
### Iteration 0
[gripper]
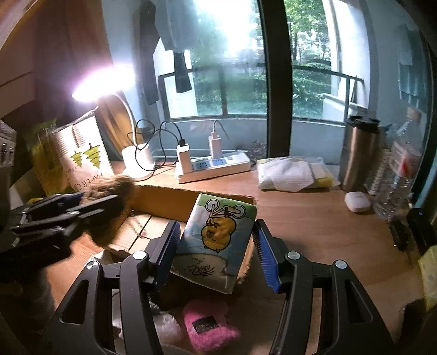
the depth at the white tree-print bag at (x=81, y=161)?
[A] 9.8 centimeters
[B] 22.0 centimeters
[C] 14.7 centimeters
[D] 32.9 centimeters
D
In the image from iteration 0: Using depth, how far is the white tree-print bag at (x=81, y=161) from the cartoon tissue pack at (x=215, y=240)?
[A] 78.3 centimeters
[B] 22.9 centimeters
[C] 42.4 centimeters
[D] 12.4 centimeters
C

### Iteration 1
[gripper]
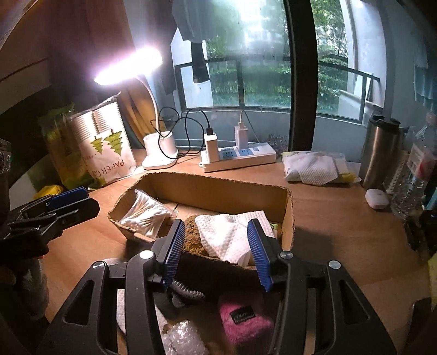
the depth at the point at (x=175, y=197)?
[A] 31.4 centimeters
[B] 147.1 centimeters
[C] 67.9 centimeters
A

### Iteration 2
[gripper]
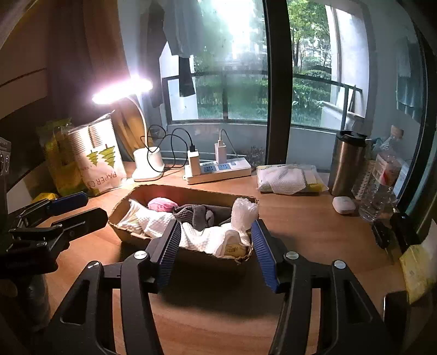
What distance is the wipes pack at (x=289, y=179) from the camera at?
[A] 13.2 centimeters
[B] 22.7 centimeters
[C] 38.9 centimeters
C
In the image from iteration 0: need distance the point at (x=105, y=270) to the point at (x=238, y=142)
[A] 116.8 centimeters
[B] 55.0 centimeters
B
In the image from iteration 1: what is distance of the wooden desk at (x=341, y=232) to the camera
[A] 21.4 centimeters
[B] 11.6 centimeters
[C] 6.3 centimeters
A
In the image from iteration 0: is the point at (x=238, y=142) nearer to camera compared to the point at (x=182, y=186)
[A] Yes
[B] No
B
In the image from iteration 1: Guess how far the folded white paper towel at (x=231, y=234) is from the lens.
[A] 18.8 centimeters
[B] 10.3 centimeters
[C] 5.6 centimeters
A
